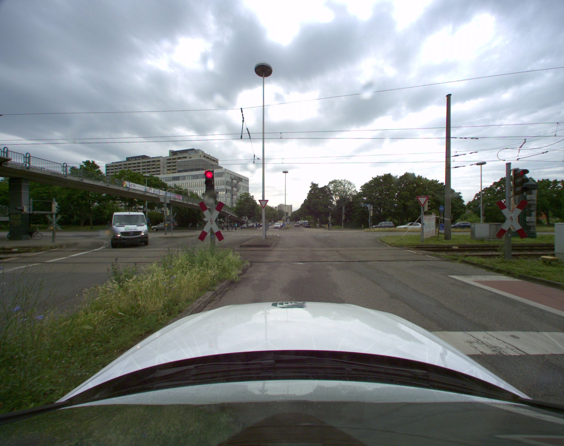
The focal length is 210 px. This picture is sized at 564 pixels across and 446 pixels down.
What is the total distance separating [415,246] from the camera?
13.2m

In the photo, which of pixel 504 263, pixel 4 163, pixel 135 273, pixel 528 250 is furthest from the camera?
pixel 4 163

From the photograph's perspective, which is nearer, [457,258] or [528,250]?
[457,258]

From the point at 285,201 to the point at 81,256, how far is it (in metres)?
44.5

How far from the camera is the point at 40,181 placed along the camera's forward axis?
1879 centimetres

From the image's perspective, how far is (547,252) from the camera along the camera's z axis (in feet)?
26.0

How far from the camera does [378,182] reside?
53459mm

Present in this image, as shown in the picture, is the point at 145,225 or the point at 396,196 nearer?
the point at 145,225

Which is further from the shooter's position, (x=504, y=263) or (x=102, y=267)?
(x=102, y=267)

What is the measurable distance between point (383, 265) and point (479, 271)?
2661mm

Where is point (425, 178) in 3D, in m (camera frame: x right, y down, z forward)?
(35.77, -10.95, 53.92)

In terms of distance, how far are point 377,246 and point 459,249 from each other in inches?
169

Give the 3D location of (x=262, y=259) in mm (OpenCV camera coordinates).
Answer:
(-969, 1555, 8816)

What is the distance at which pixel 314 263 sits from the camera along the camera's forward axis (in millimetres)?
7953

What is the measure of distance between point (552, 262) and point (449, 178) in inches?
410

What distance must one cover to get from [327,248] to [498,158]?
37.9ft

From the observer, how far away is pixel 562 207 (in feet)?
159

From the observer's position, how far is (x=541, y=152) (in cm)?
1183

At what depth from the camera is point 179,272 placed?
4497 mm

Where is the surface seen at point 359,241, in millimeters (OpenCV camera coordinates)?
(5427, 1469, 15594)

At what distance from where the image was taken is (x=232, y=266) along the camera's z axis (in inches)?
234

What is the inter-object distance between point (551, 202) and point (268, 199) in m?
79.0

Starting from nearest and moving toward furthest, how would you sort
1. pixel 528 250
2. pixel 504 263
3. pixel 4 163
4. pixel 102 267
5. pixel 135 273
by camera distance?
1. pixel 135 273
2. pixel 504 263
3. pixel 102 267
4. pixel 528 250
5. pixel 4 163
